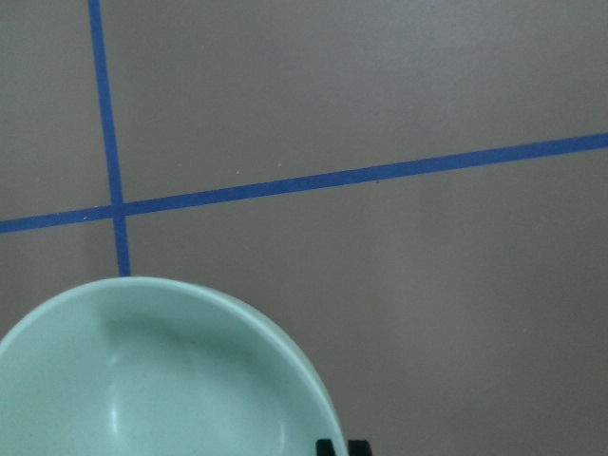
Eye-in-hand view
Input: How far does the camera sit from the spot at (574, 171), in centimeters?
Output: About 28.5 centimeters
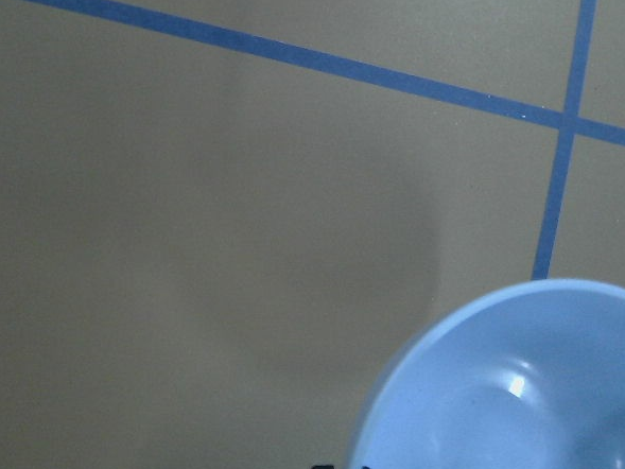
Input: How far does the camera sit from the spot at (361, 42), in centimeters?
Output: About 26.5 centimeters
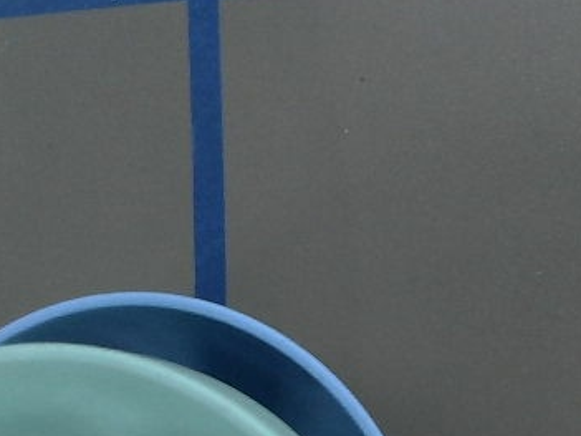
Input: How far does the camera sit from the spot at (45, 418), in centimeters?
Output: About 18.5 centimeters
